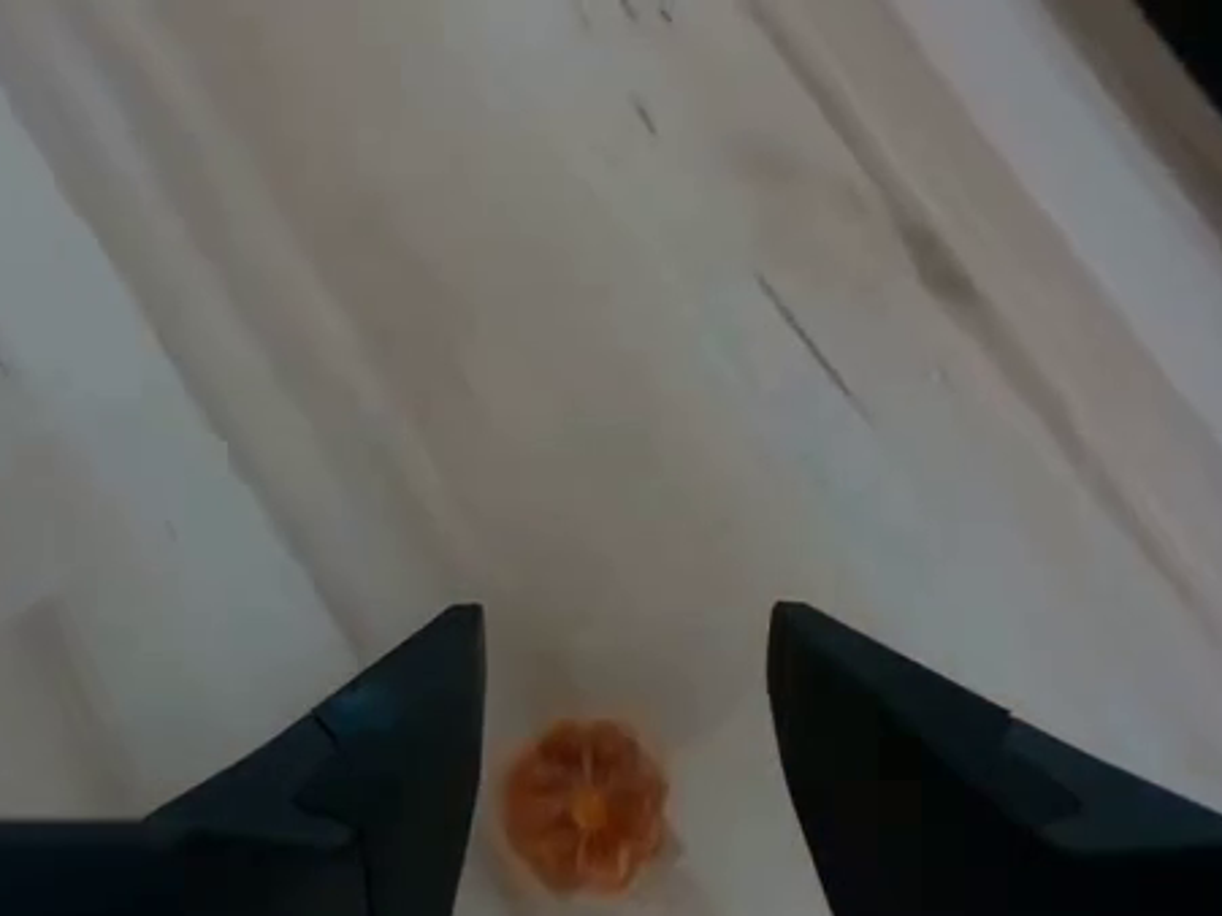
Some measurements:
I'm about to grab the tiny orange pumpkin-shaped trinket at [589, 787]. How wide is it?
2.3 cm, roughly.
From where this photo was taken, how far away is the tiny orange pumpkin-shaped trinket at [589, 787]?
I'd estimate 12.6 cm.
